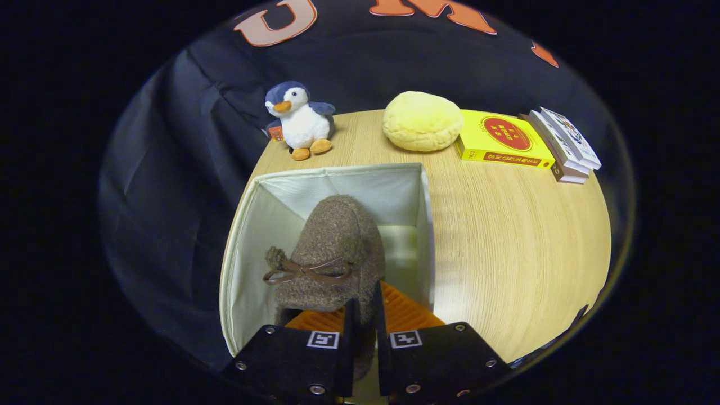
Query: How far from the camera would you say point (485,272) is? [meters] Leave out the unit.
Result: 0.237
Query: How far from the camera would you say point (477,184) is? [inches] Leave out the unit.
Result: 12.3
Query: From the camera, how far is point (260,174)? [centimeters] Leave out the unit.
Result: 46.9
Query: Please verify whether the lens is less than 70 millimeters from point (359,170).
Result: No
